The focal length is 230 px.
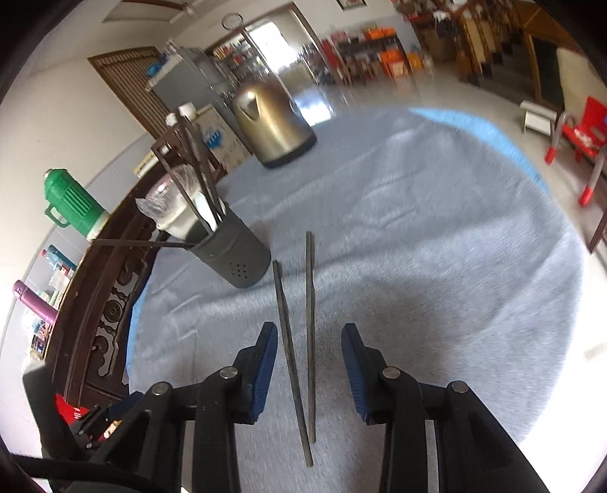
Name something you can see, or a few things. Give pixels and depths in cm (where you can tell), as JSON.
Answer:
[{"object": "red chair", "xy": [580, 128]}, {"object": "holder", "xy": [231, 250], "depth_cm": 27.4}]

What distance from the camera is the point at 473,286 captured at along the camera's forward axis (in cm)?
17.6

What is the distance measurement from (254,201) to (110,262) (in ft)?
1.45

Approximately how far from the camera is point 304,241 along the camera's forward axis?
0.32 meters

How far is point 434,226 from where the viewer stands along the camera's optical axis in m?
0.23

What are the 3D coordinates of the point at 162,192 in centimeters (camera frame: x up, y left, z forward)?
(16.8, 32.5, 43.1)

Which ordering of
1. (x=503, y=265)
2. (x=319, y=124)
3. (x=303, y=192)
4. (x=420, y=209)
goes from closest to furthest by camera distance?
(x=503, y=265), (x=420, y=209), (x=303, y=192), (x=319, y=124)

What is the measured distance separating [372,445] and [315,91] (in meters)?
4.89

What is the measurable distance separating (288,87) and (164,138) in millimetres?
3603

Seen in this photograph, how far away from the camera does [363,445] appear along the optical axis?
0.15 metres

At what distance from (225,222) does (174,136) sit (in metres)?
1.56

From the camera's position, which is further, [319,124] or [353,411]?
[319,124]

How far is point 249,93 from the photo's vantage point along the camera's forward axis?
386 millimetres

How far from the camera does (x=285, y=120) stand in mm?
439

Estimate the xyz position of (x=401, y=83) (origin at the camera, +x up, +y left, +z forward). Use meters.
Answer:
(2.496, -1.268, 2.222)

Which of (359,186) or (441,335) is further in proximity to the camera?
(359,186)

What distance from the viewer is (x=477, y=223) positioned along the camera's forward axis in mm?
204

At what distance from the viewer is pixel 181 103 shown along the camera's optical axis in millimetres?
1997
